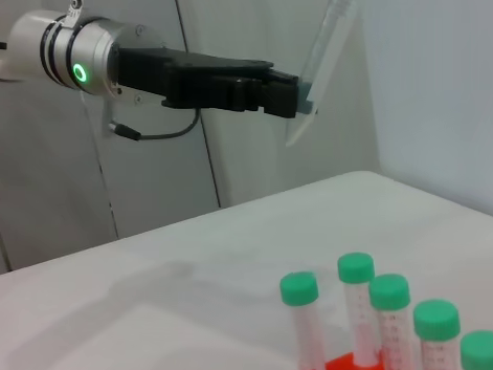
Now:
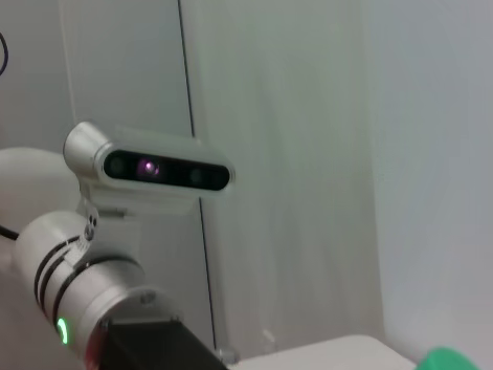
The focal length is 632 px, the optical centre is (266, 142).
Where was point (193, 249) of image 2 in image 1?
[193, 134]
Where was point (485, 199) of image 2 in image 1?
[466, 26]
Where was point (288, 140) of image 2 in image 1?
[276, 11]
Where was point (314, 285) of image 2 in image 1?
[312, 148]
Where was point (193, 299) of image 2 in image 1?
[197, 181]
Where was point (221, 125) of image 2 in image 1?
[208, 6]
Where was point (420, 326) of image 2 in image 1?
[411, 158]
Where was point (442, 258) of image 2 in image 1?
[428, 90]
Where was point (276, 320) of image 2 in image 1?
[279, 187]
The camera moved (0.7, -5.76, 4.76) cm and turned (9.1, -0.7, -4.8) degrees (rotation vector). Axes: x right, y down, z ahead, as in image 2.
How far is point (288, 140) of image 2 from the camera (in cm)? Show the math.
Match in image 1: (276, 11)
Lens distortion: small
Without the rotation = (276, 11) rotated by (-9.1, 0.7, 4.8) degrees = (290, 115)
Disparity in y = 115 − 140 = -25 px
Pixels from centre = 115 − 142 = -27 px
Depth = (focal length × move down − pixels from centre × move ahead) / disparity = (632 × (-5.76) − (-27) × 4.76) / (-25) = (-3640.32 − (-128.52)) / (-25) = -3511.8 / (-25) = 140.5 cm
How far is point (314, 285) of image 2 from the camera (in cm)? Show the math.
Match in image 1: (312, 148)
Lens distortion: small
Without the rotation = (312, 148) rotated by (-9.1, 0.7, 4.8) degrees = (316, 254)
Disparity in y = 254 − 285 = -31 px
Pixels from centre = 254 − 142 = 112 px
Depth = (focal length × move down − pixels from centre × move ahead) / disparity = (632 × (-5.76) − 112 × 4.76) / (-31) = (-3640.32 − 533.12) / (-31) = -4173.44 / (-31) = 134.6 cm
